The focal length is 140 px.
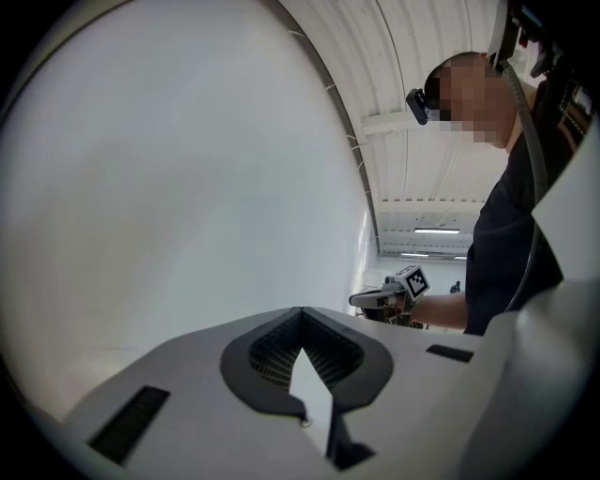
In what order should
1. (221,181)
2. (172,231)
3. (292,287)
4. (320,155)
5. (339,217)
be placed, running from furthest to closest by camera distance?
(339,217) > (320,155) > (292,287) > (221,181) > (172,231)

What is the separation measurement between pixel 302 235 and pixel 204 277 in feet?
1.405

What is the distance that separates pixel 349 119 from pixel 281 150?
1.397 metres

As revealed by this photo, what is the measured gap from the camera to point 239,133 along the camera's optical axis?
333 mm

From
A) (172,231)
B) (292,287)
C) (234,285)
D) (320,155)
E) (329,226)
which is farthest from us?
(329,226)

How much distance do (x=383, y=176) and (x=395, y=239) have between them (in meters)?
3.683

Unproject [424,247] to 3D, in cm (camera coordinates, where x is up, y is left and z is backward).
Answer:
(-28.7, -520.1, -472.8)

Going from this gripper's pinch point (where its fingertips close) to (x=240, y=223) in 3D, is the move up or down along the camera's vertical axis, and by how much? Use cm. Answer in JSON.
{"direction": "up", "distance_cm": 9.8}

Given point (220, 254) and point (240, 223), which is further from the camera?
point (240, 223)

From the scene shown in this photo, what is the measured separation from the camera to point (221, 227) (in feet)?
1.051

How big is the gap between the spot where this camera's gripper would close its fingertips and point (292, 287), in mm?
493

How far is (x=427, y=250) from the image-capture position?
15.319ft

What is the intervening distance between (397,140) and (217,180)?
2120mm

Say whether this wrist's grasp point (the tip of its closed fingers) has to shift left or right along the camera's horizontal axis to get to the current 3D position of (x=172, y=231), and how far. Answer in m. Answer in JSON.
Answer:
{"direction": "left", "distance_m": 0.260}

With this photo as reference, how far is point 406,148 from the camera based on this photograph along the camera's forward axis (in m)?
1.423

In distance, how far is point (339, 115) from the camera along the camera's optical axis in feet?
3.920

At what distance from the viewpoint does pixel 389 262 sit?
609.7 cm

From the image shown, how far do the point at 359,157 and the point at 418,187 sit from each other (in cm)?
139.0

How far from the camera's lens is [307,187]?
65.4 centimetres

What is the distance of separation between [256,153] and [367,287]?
1307 mm

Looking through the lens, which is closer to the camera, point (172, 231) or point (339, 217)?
point (172, 231)

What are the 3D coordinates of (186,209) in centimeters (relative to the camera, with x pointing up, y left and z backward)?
(6.4, 23.6, -24.7)

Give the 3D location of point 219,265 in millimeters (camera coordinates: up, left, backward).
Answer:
(-63, 194, -319)

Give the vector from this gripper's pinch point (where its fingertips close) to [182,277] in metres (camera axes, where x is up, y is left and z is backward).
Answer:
(-0.024, 0.252, -0.133)

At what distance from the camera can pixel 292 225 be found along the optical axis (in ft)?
1.846

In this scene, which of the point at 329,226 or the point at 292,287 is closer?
the point at 292,287

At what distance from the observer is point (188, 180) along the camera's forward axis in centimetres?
24.5
